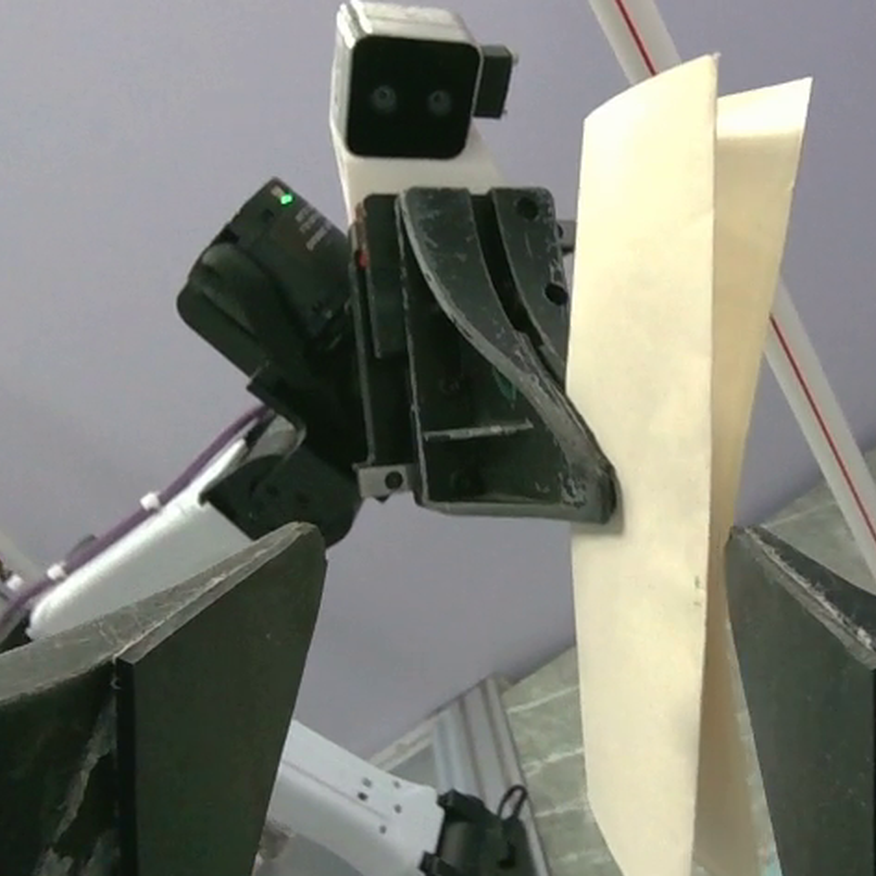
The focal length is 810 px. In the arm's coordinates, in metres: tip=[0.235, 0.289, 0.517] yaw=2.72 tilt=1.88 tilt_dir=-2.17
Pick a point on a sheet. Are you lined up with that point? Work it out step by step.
Sheet: at (652, 704)
Spot straight below the gripper: (661, 734)
Offset right in the image ≈ -0.001 m
Offset up in the image ≈ 0.007 m
Image right, in the arm's axes = (cos(yaw), sin(yaw)) = (cos(2.72), sin(2.72)) = (-0.912, 0.409)
Image up, in the arm's axes = (-sin(yaw), cos(yaw)) = (-0.409, -0.912)
Move = offset right · image right + offset up · image up = -0.001 · (-0.912, 0.409) + 0.007 · (-0.409, -0.912) = (-0.002, -0.007) m
Goal = tip + move = (0.235, 0.289) + (-0.002, -0.007) = (0.233, 0.282) m
Length of the move = √((-0.002)² + (-0.007)²) = 0.007 m
Lined up (within 0.02 m)? 0.007 < 0.02, so yes
